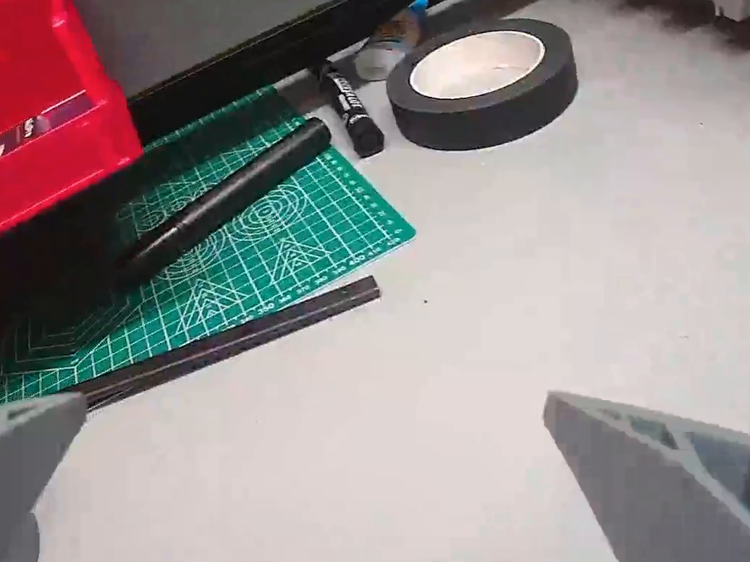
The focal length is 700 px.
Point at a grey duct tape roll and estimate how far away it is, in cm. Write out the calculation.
Location: (489, 84)
Endpoints: (392, 109), (574, 63)
Size in pixels = √((574 − 392)² + (109 − 63)²) = 188 px
Real size ≈ 10.2 cm
Depth = focal length × real size / size in pixels = 700 × 10.2 / 188 = 38.0 cm
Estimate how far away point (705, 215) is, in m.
0.29
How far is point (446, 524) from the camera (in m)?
0.22
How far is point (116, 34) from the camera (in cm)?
39.3
